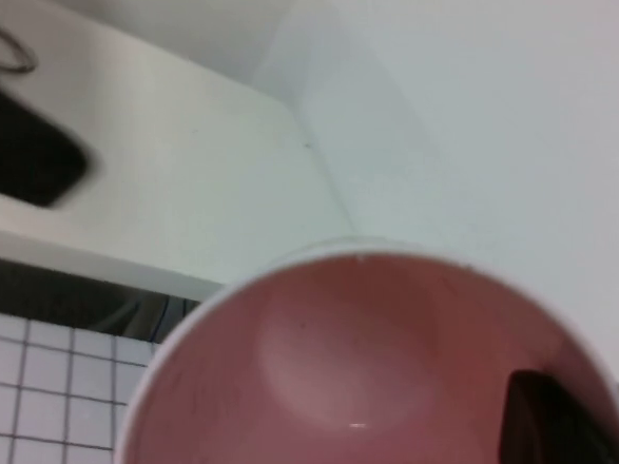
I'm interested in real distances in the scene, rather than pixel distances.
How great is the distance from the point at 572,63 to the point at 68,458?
521 millimetres

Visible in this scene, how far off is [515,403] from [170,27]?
920mm

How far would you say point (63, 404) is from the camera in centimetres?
50.9

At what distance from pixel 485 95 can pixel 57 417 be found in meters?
0.483

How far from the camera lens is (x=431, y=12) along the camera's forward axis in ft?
2.330

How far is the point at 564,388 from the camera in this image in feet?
0.342

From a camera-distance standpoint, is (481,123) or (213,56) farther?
(213,56)

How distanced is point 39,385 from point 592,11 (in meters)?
0.550

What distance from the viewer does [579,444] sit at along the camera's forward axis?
0.087 meters

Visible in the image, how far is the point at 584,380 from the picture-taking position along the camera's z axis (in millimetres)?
108

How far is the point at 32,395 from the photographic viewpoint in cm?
49.9

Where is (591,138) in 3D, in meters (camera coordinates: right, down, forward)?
(0.230, -0.076, 0.532)

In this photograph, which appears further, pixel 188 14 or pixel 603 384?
pixel 188 14

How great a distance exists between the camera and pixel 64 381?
0.525 metres

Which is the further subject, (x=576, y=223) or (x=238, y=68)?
(x=238, y=68)

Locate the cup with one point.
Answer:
(360, 371)

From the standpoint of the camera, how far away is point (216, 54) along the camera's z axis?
0.974m

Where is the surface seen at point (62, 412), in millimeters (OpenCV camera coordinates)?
(-195, 143, 503)
